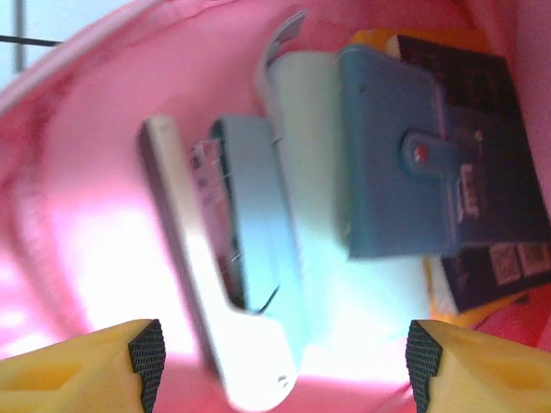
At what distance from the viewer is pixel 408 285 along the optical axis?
209 millimetres

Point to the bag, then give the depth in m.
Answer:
(86, 211), 0.202 m

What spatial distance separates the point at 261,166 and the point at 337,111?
53 millimetres

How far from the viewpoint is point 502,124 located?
0.252 metres

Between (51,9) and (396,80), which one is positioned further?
(51,9)

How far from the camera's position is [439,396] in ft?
0.251

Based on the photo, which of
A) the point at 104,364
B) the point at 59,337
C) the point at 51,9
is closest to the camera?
the point at 104,364

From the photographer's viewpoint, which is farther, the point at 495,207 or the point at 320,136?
the point at 495,207

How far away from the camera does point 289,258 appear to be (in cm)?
19.8

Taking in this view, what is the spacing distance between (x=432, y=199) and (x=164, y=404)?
0.184 metres

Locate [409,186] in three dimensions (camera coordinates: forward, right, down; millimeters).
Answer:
(189, 69, -10)

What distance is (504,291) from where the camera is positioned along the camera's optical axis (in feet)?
0.802

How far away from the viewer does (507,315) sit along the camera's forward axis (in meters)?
0.275

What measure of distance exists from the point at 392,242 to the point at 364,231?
1.8 cm

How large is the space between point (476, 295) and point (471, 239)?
0.040 m

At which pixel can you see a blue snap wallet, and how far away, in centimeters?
[403, 155], 18.7 centimeters

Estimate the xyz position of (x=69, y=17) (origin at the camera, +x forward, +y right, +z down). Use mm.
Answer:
(232, -130, -120)

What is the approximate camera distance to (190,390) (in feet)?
0.670

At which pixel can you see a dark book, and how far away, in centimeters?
[510,164], 24.5 centimeters

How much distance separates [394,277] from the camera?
8.04 inches
